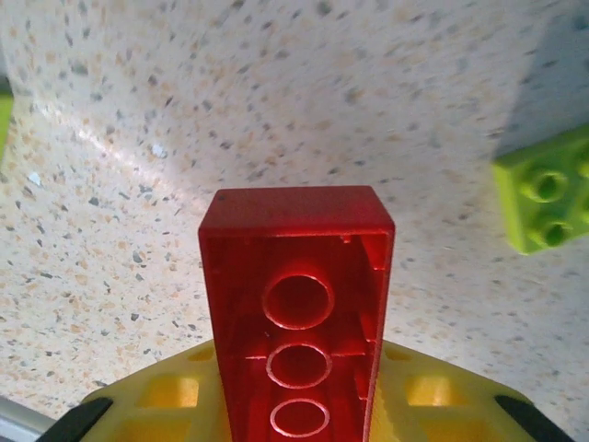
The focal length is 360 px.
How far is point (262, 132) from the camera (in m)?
0.108
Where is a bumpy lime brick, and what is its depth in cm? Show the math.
Position in the image: (543, 179)
Edge pixels: (540, 143), (561, 243)
Size in pixels = sqrt((561 - 540)^2 + (243 - 143)^2) = 102 px
True size: about 3.1 cm
Distance = focal length * true size / size in pixels = 360 * 3.1 / 102 = 10.9 cm
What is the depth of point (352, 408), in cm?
8.0
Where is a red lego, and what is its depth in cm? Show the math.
Position in the image: (297, 257)
Edge pixels: (211, 314), (384, 314)
Size in pixels = 384 - 211 = 173 px
True size: about 3.1 cm
Distance = focal length * true size / size in pixels = 360 * 3.1 / 173 = 6.5 cm
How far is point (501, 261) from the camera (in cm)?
12.5
